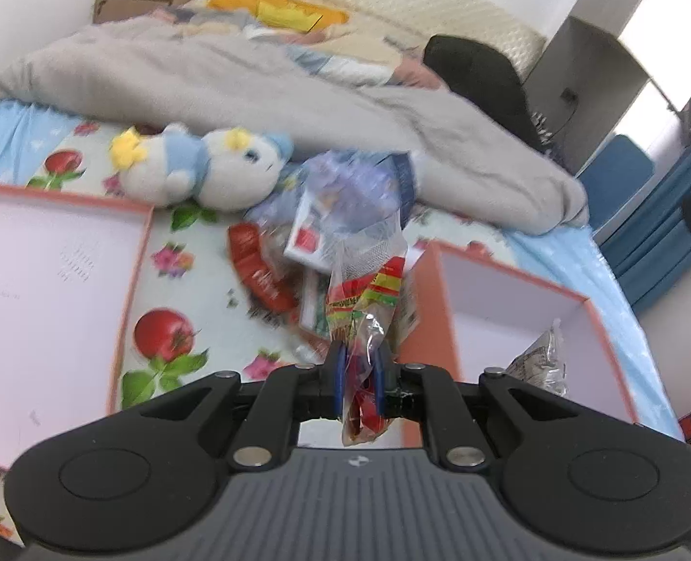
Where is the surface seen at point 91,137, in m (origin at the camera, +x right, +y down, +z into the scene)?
(-0.443, -0.239, 0.474)

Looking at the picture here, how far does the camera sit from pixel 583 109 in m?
1.669

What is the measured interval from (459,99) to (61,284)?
966 mm

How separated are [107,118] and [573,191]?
3.749ft

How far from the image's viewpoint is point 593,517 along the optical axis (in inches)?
1.37

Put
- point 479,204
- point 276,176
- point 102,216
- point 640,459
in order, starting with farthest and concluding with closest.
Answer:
1. point 479,204
2. point 276,176
3. point 102,216
4. point 640,459

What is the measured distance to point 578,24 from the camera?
1.343 m

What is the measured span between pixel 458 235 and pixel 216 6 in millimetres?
1367

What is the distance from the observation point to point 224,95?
56.7 cm

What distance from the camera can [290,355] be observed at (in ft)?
1.310

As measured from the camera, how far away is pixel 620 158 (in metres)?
1.439

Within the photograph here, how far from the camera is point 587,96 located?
63.98 inches

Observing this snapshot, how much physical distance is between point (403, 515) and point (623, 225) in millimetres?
2823

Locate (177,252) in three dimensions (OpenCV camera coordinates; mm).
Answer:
(-212, -33, 422)

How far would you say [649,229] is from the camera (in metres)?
1.804

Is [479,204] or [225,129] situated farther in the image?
[479,204]

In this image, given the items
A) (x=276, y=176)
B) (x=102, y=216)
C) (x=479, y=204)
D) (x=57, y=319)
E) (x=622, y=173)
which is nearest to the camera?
(x=57, y=319)

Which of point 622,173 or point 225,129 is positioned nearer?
point 225,129

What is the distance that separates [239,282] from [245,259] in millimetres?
31

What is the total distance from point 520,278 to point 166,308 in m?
0.477

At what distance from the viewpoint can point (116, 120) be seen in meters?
0.512

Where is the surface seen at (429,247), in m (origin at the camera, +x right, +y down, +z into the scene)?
(0.107, -0.042, 0.451)

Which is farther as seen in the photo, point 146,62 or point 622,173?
point 622,173
